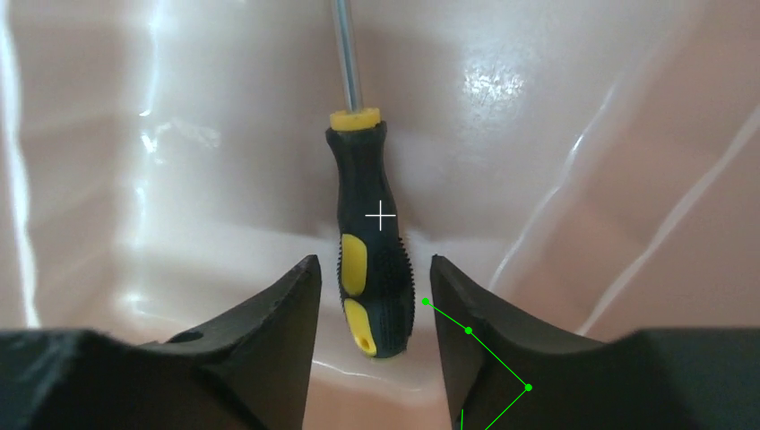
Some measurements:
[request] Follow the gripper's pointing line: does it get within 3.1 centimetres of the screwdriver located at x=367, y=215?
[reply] Yep.
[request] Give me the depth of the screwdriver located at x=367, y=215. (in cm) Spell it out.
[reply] Fourteen centimetres.
